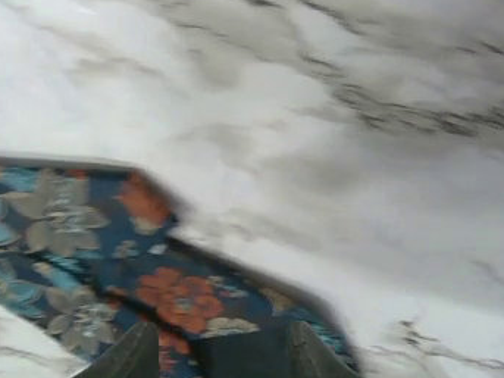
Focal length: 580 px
I need to move sideways to line up with the fabric at (69, 247), and the move is 2.1 inches left.
In the gripper's forward direction, the gap from the tips to the fabric at (69, 247) measures 2.0 inches.
